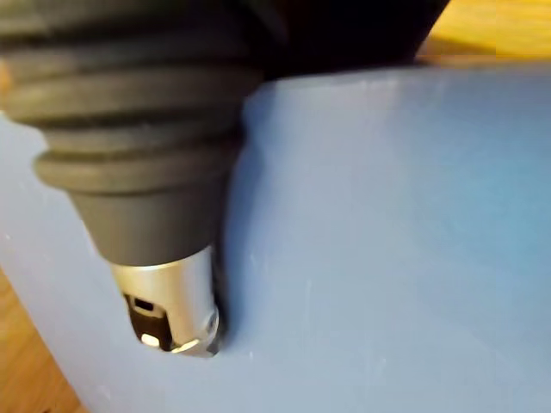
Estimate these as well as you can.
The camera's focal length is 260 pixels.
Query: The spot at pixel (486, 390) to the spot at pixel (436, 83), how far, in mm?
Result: Roughly 145 mm in a straight line.
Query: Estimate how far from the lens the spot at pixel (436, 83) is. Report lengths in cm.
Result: Looks like 8.1 cm.
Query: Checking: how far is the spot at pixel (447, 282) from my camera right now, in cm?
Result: Approximately 11.0 cm.
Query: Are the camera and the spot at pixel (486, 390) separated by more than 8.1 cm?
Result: yep
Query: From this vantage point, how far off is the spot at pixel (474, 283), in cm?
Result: Maybe 10.6 cm.
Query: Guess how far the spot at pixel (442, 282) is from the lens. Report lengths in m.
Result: Close to 0.110 m.
